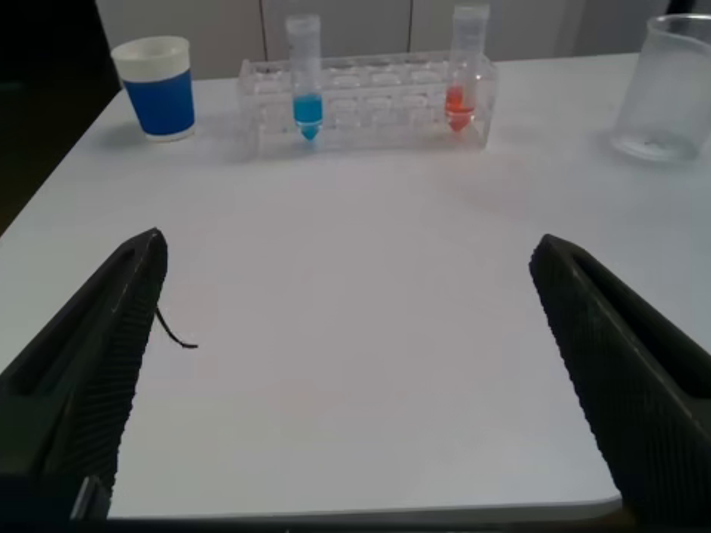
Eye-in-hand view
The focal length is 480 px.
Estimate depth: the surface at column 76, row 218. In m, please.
0.392m.
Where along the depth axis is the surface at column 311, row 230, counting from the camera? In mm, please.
380mm.
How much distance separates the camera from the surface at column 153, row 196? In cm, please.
41.7cm.
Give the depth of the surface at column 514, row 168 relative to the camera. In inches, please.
17.9in.
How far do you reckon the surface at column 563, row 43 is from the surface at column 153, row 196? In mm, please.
1041mm.
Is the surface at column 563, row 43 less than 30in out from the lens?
No.
